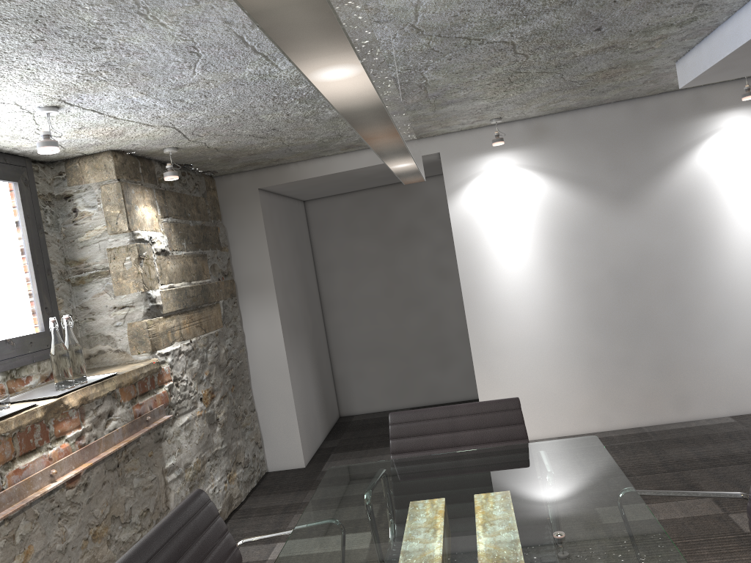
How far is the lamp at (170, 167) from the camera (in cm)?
345.5
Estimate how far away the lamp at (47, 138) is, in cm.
242.2
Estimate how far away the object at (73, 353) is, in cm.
276.6
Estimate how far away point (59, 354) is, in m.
2.637
